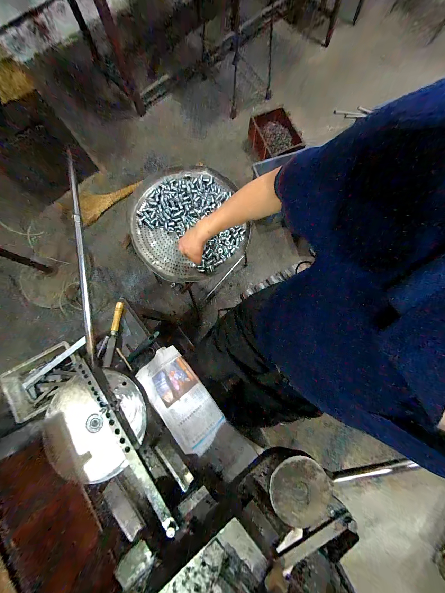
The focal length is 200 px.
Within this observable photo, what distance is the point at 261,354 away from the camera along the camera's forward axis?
1.738 feet

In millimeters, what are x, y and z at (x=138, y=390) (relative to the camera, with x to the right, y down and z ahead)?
(-165, 185, 395)

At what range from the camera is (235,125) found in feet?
4.634

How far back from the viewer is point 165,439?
398 millimetres

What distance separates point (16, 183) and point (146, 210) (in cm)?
110.2

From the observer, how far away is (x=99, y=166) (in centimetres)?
143.7

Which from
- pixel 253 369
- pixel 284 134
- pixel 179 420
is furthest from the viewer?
pixel 284 134

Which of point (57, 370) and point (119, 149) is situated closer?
point (57, 370)

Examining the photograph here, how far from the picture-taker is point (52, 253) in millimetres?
1235

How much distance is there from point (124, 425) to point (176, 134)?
2112mm

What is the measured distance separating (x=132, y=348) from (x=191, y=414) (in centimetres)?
22.5

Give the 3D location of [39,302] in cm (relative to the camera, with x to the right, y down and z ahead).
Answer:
(-105.8, 3.7, 115.9)

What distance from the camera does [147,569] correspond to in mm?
321

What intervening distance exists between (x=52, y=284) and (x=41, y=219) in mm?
411

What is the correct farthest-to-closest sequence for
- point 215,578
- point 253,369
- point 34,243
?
point 34,243, point 253,369, point 215,578

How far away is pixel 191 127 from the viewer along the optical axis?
157.2cm

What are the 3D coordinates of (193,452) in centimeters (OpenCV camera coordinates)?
(-6.7, 35.8, 45.9)

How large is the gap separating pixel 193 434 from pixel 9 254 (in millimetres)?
1328

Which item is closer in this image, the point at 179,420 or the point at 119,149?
the point at 179,420

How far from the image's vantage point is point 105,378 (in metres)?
0.388

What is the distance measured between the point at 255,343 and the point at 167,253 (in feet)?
1.286

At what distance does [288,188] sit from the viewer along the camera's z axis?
315 millimetres

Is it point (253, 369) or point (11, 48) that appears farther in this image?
point (11, 48)
